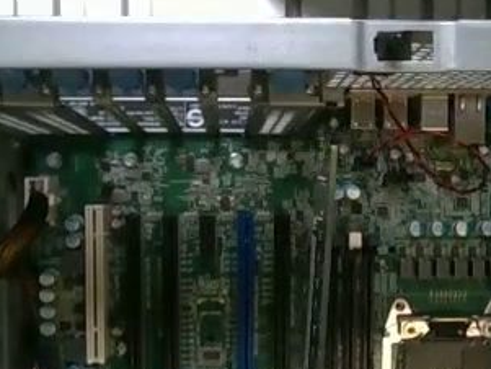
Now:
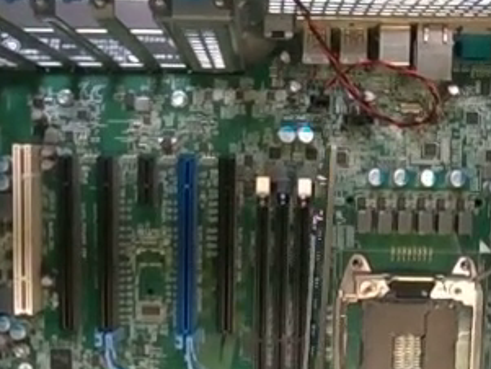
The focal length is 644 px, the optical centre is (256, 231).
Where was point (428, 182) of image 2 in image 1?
[462, 231]
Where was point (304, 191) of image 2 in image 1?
[354, 243]
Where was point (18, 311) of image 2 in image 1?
[91, 360]
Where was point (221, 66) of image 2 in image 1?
[278, 131]
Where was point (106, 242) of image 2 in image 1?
[172, 293]
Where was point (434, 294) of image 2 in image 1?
[469, 333]
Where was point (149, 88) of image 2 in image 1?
[208, 151]
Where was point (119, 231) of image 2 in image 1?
[182, 282]
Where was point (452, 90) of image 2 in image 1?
[483, 150]
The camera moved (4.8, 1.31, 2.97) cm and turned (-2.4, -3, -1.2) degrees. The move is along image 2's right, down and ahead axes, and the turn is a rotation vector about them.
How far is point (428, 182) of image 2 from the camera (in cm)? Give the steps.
Same point in image 1: (462, 231)
Lens distortion: small
With the camera's turn undone = (462, 231) rotated by (2.4, 3, 1.2) degrees = (500, 209)
Shift in x = 500 - 428 = 72 px
Pixels from centre = 500 - 256 = 244 px
Depth = (focal length * move right - pixels from centre * move ahead) / shift = (644 * 4.8 - 244 * 2.97) / 72 = (3091.2 - 724.68) / 72 = 2366.52 / 72 = 32.9 cm
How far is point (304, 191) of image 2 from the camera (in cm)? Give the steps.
Same point in image 1: (354, 243)
Lens distortion: small
With the camera's turn undone = (354, 243) rotated by (2.4, 3, 1.2) degrees = (389, 218)
Shift in x = 389 - 304 = 85 px
Pixels from centre = 389 - 256 = 133 px
Depth = (focal length * move right - pixels from centre * move ahead) / shift = (644 * 4.8 - 133 * 2.97) / 85 = (3091.2 - 395.01) / 85 = 2696.19 / 85 = 31.7 cm
